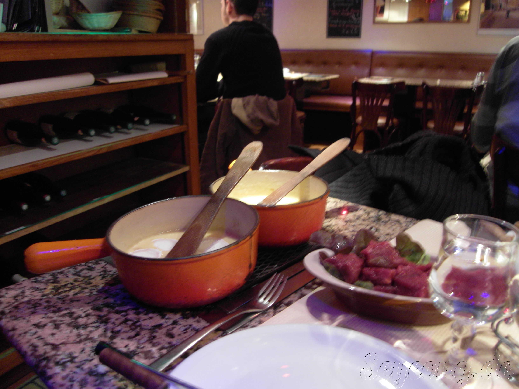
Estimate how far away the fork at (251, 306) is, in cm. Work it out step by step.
Endpoints: (157, 370), (287, 277)
Real span ≈ 18.5 cm
Span in pixels = √((287 − 157)² + (370 − 277)²) = 160 px
Focal length ≈ 420 px
Distance from the camera = focal length × real span / span in pixels = 420 × 18.5 / 160 = 48.6 cm
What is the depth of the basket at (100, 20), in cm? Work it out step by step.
Endpoints: (72, 16), (121, 13)
Real span ≈ 20.2 cm
Span in pixels = √((121 − 72)² + (16 − 13)²) = 49 px
Distance from the camera = focal length × real span / span in pixels = 420 × 20.2 / 49 = 173.1 cm
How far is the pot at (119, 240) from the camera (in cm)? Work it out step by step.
Endpoints: (24, 252), (257, 250)
Real span ≈ 30.2 cm
Span in pixels = √((257 − 24)² + (252 − 250)²) = 233 px
Distance from the camera = focal length × real span / span in pixels = 420 × 30.2 / 233 = 54.4 cm
